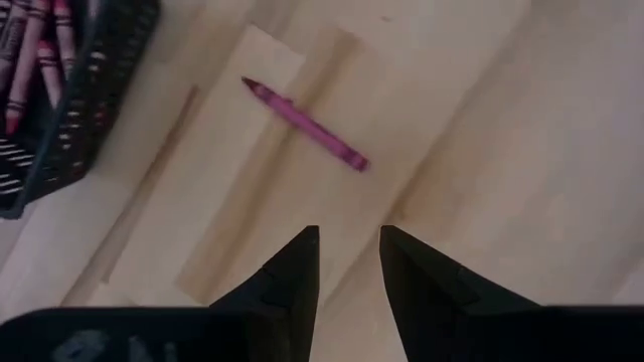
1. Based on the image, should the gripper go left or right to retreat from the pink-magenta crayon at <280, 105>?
right
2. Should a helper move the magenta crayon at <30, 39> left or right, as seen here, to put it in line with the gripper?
right
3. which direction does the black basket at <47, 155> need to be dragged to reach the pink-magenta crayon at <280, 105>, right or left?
right
